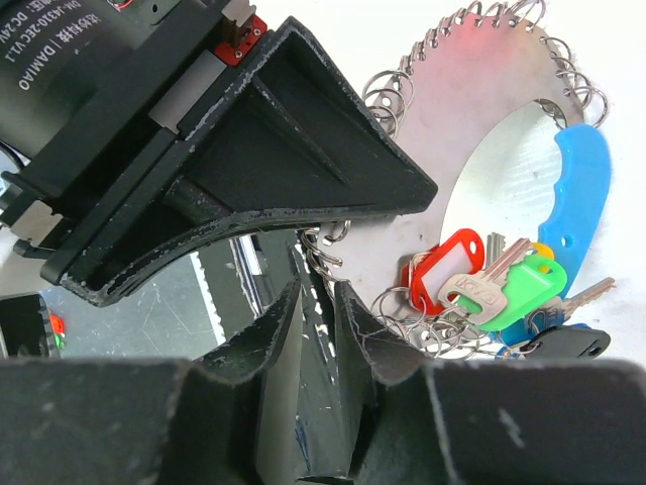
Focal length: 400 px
the green tag @ (x=530, y=287) side relative to gripper (left/right)	Right.
the black tag @ (x=559, y=343) depth (from camera)	169 millimetres.
the black tag @ (x=559, y=343) sideways correction	Right: 104 millimetres.
